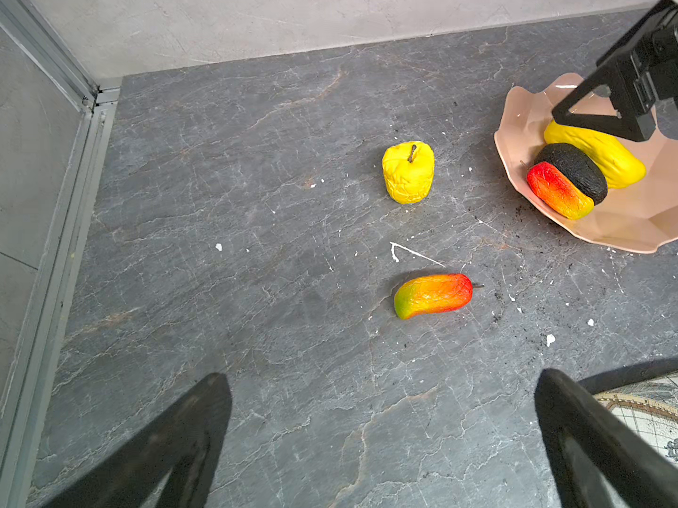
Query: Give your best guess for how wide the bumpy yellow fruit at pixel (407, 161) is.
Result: Approx. 2.3 inches
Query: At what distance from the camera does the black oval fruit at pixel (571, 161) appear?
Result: Approx. 15.1 inches
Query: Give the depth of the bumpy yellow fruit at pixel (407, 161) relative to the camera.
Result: Approx. 14.3 inches
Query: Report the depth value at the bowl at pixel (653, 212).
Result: Approx. 15.5 inches
